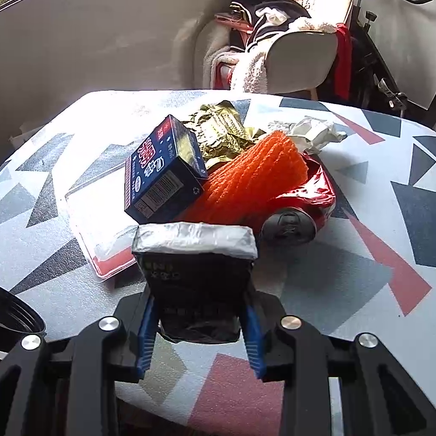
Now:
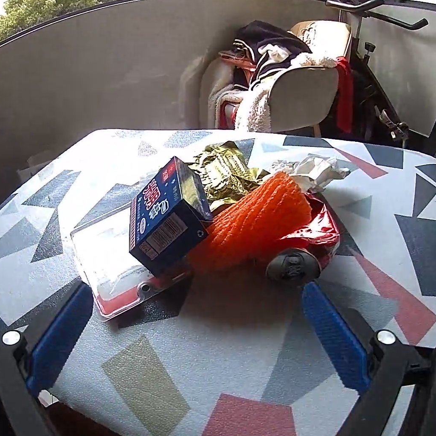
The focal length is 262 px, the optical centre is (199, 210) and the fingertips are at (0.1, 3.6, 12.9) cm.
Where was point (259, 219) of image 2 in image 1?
[255, 177]
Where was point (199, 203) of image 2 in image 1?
[195, 161]
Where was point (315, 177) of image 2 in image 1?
[311, 138]
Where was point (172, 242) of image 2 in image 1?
[168, 200]
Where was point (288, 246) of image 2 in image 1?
[284, 205]
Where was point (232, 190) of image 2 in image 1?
[228, 148]
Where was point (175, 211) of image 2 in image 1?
[170, 168]
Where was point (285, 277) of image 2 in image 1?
[281, 236]
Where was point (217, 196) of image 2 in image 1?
[212, 154]
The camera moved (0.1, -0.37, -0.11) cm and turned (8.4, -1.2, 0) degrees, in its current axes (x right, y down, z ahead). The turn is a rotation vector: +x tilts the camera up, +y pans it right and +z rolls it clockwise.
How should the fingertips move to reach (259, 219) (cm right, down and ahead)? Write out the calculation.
Same point in image 1: (255, 177)
Lens distortion: small
Without the rotation = (255, 177) rotated by (-8.4, 1.2, 0) degrees = (260, 216)
Shift in y = 216 - 219 = -3 px, too small to triangulate
Depth ≈ 19.9 cm
Right of the camera ≈ 4.7 cm
Down from the camera ≈ 0.6 cm
From the fingertips = (right, down, depth) - fingertips = (4.7, 0.6, 19.9) - (0.1, 3.6, 12.9) = (4.6, -3.0, 7.0) cm
If I closed now, would that point be between the fingertips? no
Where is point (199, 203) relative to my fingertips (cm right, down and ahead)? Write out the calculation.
Same point in image 1: (195, 161)
Lens distortion: small
Without the rotation = (195, 161) rotated by (-8.4, 1.2, 0) degrees = (201, 200)
Shift in y = 200 - 203 = -3 px, too small to triangulate
Depth ≈ 22.8 cm
Right of the camera = (x - centre x) * depth / focal length = (199 - 199) * 22.8 / 262 = 0.0 cm
Down from the camera = (y - centre y) * depth / focal length = (203 - 210) * 22.8 / 262 = -0.6 cm
From the fingertips = (right, down, depth) - fingertips = (0.0, -0.6, 22.8) - (0.1, 3.6, 12.9) = (-0.1, -4.2, 9.9) cm
If I closed now, would that point be between the fingertips? no
